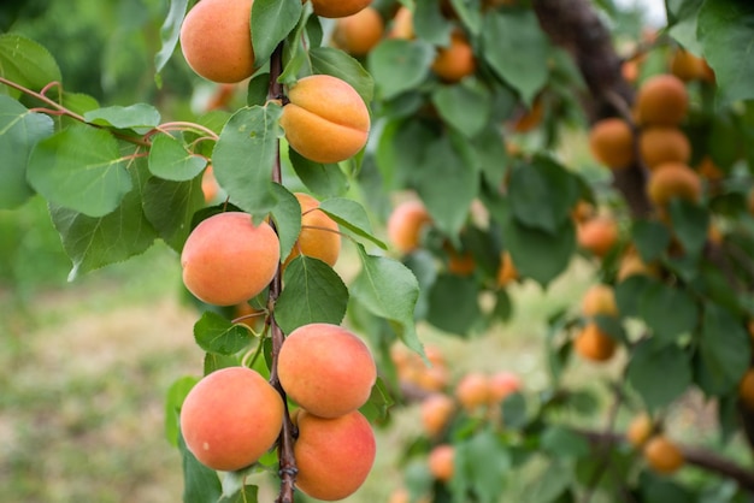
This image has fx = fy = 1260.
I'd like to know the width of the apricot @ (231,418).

Probably around 1.9 in.

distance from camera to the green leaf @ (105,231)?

25.6 in.

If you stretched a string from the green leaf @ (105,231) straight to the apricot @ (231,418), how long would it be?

5.5 in or so.

